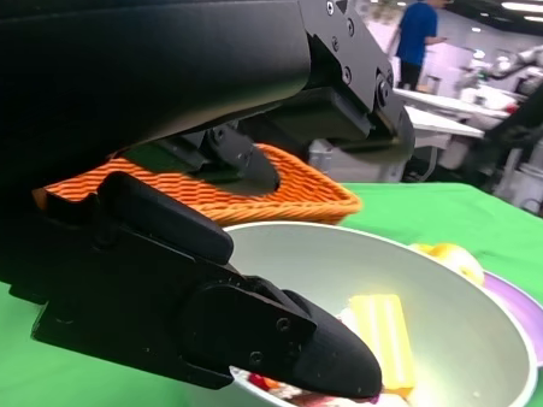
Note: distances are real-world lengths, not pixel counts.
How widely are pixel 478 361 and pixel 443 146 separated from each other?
1.967 metres

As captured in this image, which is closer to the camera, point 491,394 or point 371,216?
point 491,394

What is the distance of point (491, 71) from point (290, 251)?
261.0 cm

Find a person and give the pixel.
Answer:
[419,30]

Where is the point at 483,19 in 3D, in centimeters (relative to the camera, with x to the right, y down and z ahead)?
(257.0, -223.6, 554.9)

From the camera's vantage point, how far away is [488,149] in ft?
6.960

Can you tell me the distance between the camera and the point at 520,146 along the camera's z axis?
214.4 cm

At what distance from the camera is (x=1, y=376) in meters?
0.293

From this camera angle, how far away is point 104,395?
0.292 m

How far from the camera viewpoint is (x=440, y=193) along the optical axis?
825 millimetres

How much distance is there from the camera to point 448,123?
1.640m

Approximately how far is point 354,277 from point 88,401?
189mm

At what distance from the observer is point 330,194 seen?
1.602 ft

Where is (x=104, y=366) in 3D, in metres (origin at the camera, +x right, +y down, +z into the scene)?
(-0.108, 0.106, 0.313)

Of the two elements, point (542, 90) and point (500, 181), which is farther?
point (500, 181)

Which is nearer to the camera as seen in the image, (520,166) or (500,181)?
(500,181)

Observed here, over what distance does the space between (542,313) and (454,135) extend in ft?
5.874

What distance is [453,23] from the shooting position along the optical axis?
5.639 m
